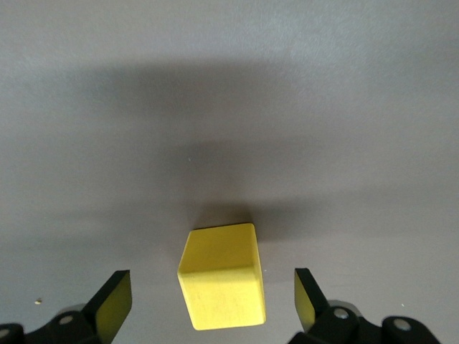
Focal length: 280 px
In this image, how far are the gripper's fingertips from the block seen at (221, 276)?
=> That's about 6 mm.
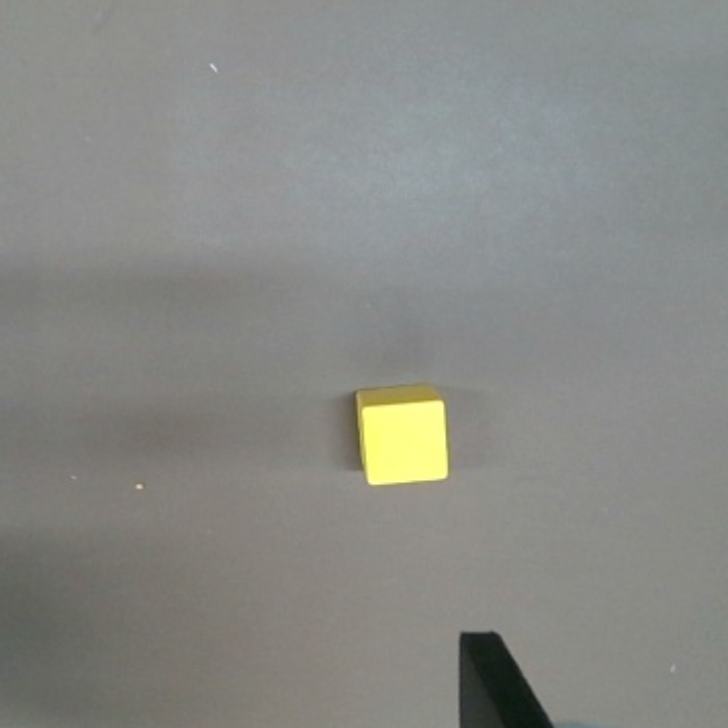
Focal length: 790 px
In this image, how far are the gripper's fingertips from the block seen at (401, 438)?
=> That's about 322 mm.
